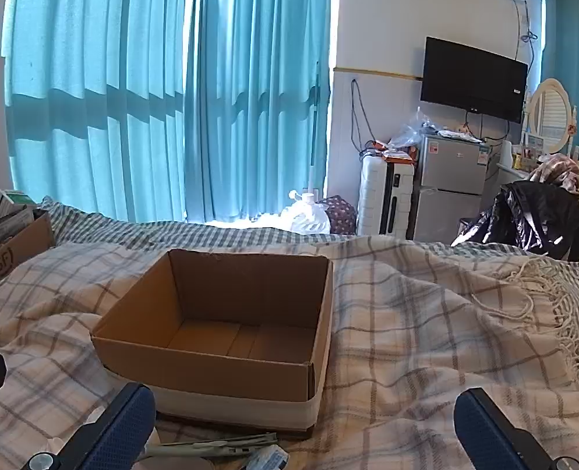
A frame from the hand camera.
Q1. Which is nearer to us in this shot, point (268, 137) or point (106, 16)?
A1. Point (106, 16), I think.

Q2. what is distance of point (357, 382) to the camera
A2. Approximately 0.370 m.

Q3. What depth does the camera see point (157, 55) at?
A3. That's 1.692 m.

